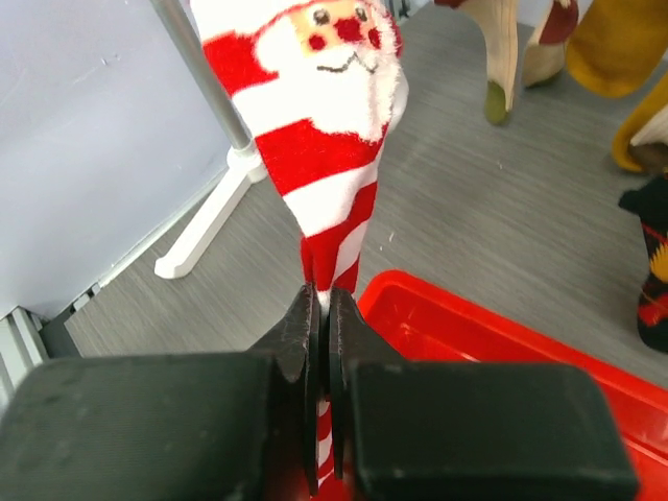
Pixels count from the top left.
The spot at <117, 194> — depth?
53.3 centimetres
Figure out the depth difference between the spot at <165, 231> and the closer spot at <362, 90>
43.0 centimetres
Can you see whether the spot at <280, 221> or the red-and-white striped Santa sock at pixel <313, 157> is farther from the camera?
the spot at <280, 221>
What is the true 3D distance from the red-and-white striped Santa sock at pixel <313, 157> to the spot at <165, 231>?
47.8 centimetres
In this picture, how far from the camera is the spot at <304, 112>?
10.7 centimetres
